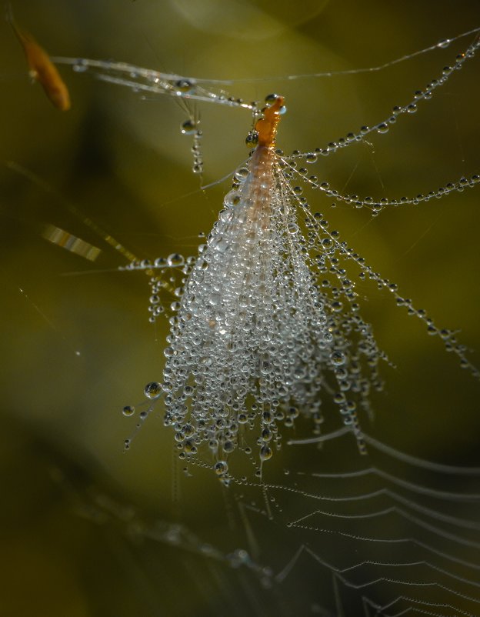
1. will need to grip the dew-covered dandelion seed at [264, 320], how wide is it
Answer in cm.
Somewhere near 0.6 cm.
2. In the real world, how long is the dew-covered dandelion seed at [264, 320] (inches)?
0.5 in.
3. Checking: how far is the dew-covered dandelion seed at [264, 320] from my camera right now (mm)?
Somewhere near 24 mm.
